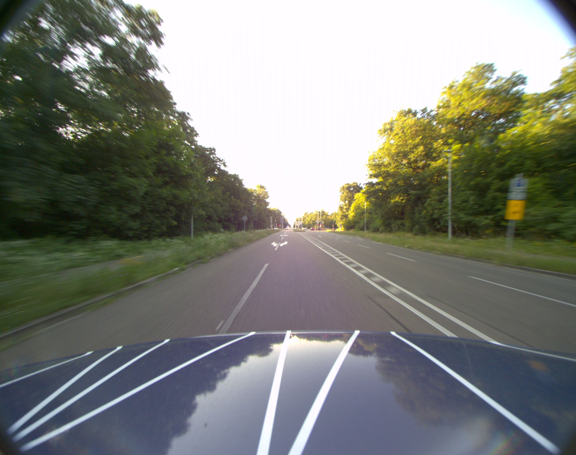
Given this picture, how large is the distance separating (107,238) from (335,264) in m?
12.6

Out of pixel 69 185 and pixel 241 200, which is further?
pixel 241 200

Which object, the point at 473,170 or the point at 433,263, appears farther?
the point at 473,170

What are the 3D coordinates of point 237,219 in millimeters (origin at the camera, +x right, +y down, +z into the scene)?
(-10042, -1912, 39383)

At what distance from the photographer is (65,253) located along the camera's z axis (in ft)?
27.5

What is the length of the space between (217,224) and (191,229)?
9902 millimetres

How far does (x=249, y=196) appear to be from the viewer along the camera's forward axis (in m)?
49.2

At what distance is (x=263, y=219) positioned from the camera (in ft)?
226

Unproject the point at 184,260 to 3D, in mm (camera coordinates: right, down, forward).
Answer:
(-4356, 1268, 8413)

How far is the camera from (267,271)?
775 centimetres

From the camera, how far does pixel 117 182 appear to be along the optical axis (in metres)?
11.1

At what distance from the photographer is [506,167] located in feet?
52.6

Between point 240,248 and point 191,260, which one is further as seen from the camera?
point 240,248

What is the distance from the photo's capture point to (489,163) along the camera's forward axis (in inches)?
695

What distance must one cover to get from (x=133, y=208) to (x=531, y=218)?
80.5 ft

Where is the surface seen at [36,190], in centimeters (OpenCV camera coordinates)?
(-984, -154, 789)

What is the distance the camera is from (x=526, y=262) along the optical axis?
8.14m

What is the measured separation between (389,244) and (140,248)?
809 inches

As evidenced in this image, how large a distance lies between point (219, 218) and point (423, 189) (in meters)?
29.4

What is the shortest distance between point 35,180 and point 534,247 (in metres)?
25.9

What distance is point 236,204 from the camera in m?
37.1

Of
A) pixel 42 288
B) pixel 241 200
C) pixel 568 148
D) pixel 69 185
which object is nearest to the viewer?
pixel 42 288

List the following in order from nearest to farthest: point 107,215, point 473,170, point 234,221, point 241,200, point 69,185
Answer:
point 69,185
point 107,215
point 473,170
point 234,221
point 241,200
